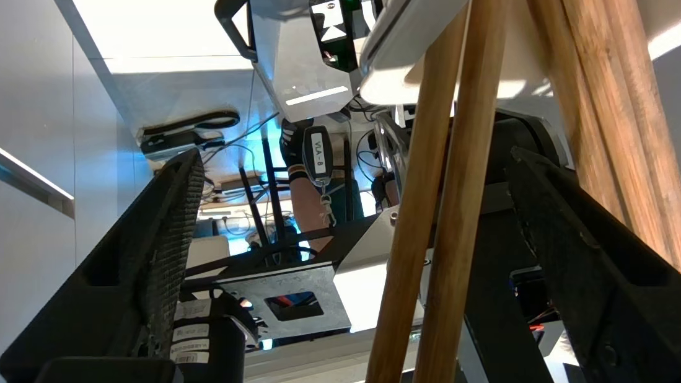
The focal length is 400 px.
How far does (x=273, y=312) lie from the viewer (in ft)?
1.385

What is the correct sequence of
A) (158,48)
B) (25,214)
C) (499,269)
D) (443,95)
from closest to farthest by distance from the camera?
(443,95)
(499,269)
(25,214)
(158,48)

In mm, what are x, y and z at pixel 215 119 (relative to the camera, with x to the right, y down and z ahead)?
(-376, -214, 1189)

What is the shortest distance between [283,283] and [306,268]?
34 mm

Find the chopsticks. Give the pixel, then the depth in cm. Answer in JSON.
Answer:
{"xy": [461, 219], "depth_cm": 8.0}

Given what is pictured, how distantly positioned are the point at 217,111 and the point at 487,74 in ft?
3.877

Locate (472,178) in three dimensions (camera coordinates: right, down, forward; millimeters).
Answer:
(25, -2, 80)

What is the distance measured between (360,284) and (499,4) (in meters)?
0.319

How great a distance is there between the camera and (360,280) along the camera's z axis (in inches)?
14.60

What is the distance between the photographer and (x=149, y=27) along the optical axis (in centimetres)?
81.8

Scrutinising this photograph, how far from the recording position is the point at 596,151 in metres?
0.100

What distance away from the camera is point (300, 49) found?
0.583 m

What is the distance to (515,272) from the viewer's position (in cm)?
33.0

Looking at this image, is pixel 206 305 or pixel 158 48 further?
pixel 158 48

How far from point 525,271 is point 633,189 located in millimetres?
254

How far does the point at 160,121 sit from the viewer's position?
1.160 metres

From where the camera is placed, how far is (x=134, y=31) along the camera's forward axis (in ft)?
2.693

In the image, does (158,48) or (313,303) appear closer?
(313,303)
